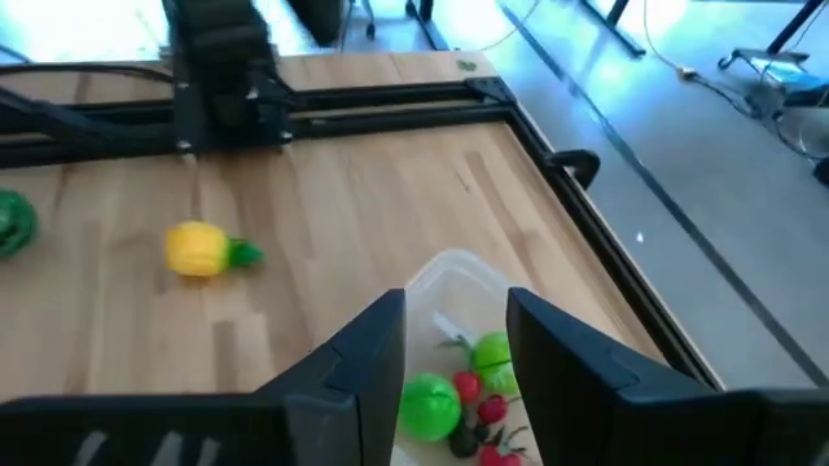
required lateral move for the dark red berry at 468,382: Right.
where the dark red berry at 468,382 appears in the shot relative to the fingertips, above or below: Below.
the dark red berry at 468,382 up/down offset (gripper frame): Down: 183 millimeters.
